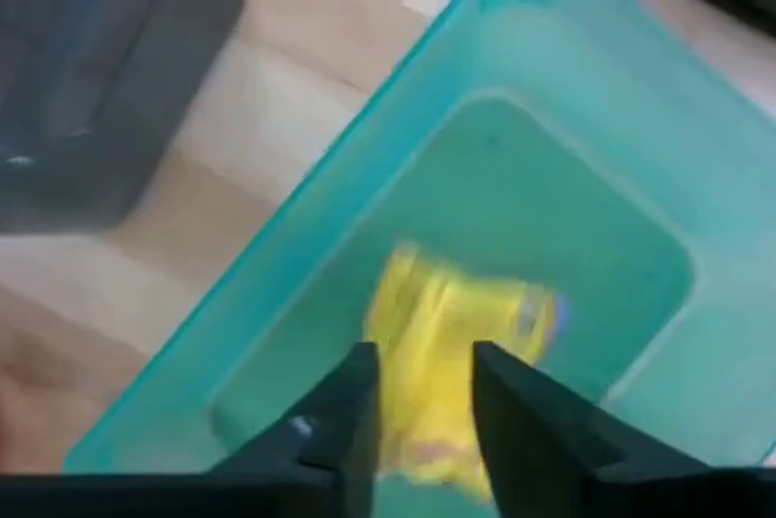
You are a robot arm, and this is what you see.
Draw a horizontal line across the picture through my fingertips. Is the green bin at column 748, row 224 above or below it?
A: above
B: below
A
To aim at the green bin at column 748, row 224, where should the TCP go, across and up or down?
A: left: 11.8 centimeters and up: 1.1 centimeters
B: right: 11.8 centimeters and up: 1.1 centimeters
B
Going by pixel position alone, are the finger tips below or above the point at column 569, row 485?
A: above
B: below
A
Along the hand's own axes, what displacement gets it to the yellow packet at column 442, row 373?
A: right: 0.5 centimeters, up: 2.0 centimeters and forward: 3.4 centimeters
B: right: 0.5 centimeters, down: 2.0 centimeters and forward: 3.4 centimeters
B
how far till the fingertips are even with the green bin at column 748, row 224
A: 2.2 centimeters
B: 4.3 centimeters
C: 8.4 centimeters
C
